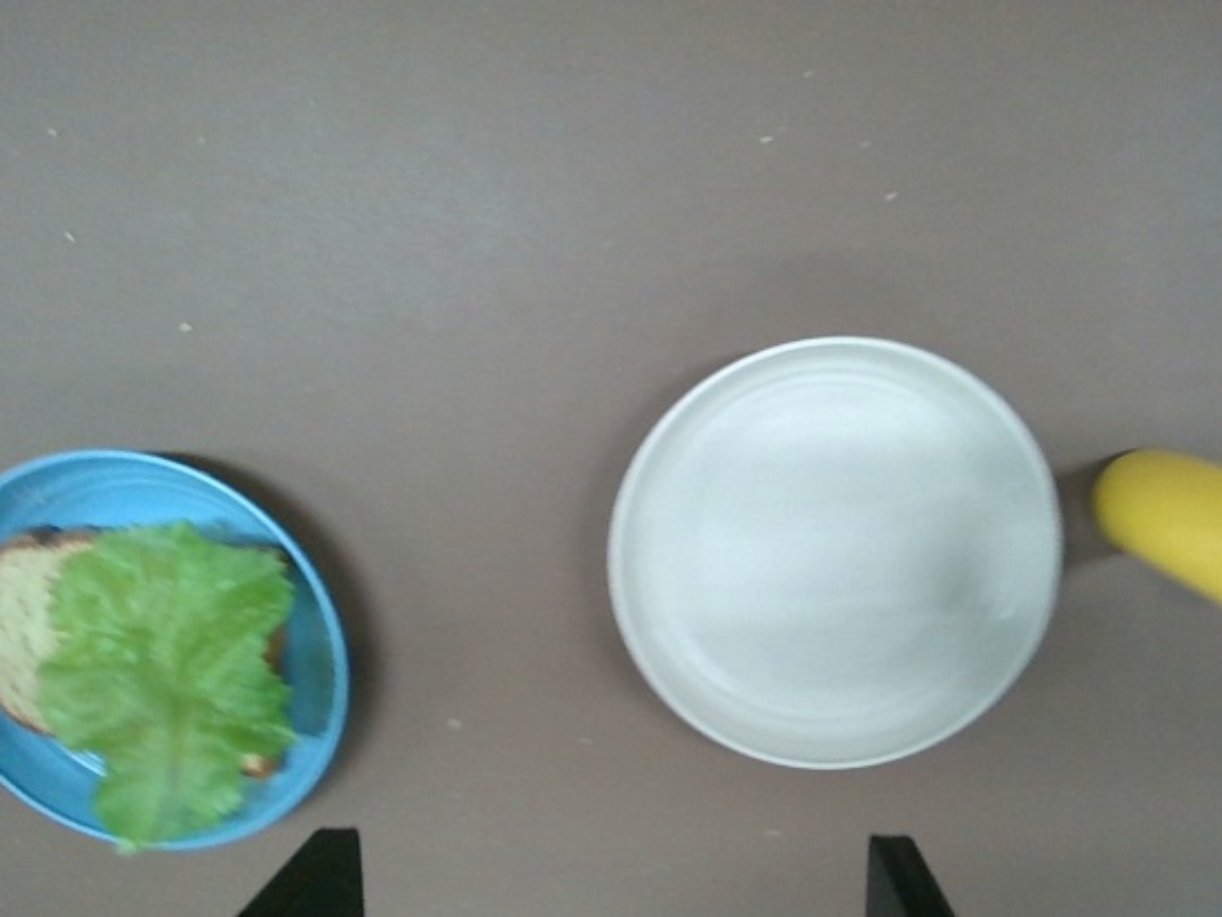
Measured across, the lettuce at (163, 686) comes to 11 cm.
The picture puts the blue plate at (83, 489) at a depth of 40 cm.
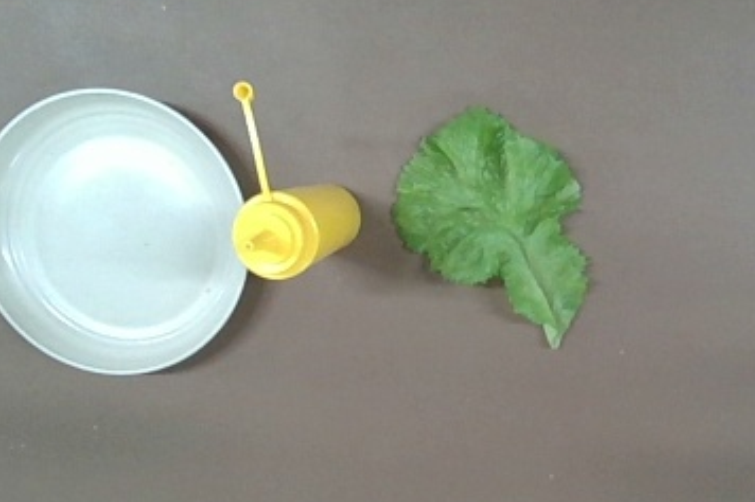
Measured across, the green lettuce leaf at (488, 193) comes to 14 cm.
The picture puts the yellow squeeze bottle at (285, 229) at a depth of 43 cm.
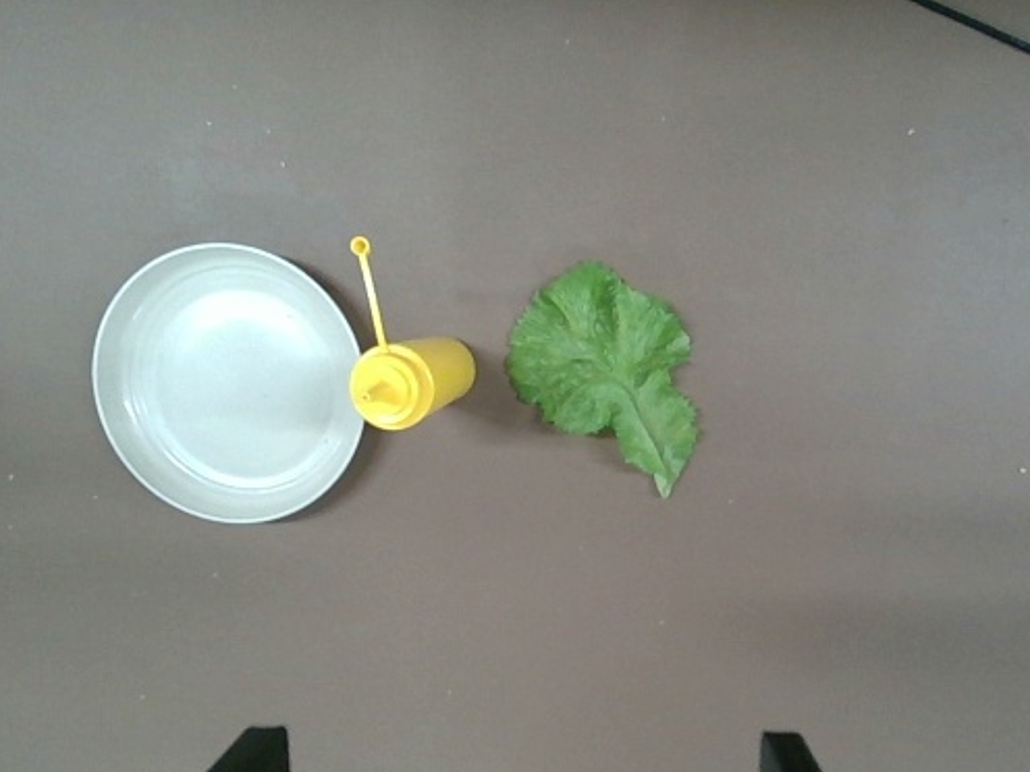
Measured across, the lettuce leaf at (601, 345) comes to 14 cm.
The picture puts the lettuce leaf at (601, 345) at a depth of 56 cm.
